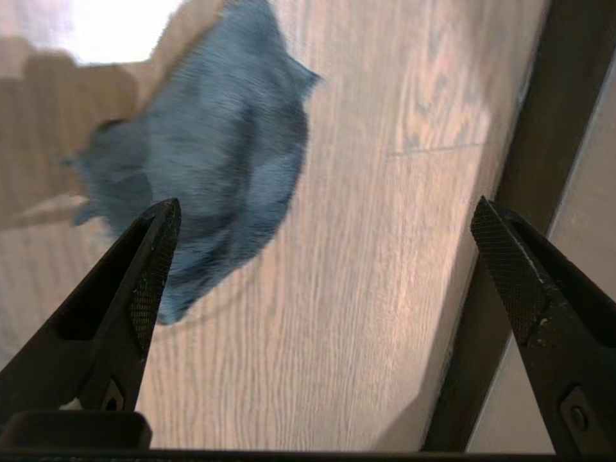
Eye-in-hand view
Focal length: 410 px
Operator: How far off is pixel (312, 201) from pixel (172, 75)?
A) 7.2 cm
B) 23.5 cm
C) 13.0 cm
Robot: C) 13.0 cm
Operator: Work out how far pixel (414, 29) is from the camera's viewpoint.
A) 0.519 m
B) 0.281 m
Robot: B) 0.281 m
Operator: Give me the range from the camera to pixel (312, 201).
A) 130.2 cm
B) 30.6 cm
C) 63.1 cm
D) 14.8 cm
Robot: B) 30.6 cm
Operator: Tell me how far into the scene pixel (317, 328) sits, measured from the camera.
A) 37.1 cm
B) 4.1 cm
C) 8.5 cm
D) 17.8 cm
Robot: A) 37.1 cm
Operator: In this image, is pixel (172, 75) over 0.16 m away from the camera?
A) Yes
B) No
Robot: A) Yes
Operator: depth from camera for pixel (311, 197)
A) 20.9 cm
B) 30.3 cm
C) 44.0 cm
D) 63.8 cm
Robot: B) 30.3 cm
